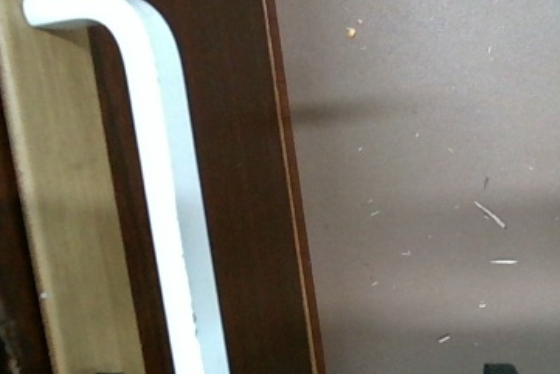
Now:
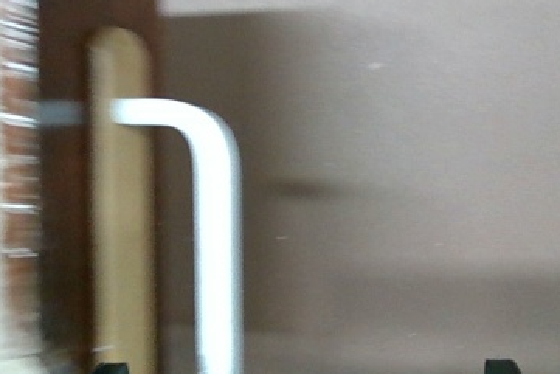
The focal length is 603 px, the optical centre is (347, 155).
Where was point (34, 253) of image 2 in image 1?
moved
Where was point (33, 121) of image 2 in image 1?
moved
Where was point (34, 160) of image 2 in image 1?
moved
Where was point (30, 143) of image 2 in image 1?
moved
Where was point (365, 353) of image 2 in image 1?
out of view
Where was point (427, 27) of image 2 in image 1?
out of view
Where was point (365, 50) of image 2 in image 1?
out of view
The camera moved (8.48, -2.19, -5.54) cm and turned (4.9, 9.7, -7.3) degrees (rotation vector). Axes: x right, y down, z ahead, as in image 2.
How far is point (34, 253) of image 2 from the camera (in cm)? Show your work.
Same point in image 1: it moved, so can't triangulate
Depth by eye ~ 14.6 cm
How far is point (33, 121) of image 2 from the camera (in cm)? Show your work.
Same point in image 1: it moved, so can't triangulate
Depth by eye ~ 14.6 cm
